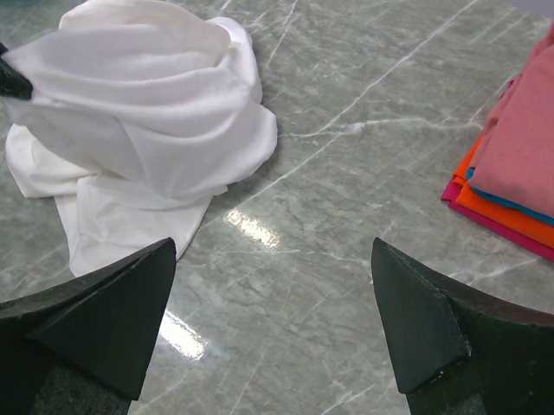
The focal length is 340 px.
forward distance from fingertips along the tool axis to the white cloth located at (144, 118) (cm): 16.4
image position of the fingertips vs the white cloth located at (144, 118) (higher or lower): lower
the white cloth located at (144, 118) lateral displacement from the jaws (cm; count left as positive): +11.7
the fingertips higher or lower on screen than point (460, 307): higher
